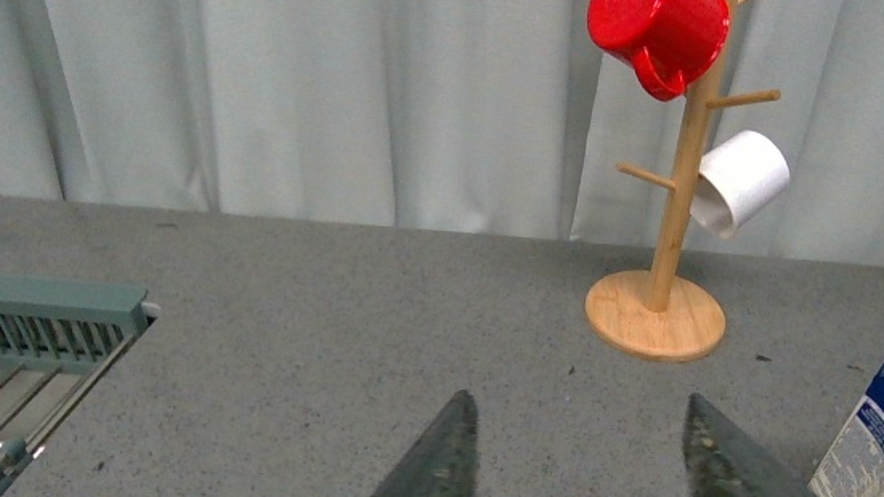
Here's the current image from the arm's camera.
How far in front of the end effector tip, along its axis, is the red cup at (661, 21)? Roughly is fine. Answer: 351 mm.
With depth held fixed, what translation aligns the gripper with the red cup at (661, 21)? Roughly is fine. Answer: Right by 84 mm and up by 17 mm.
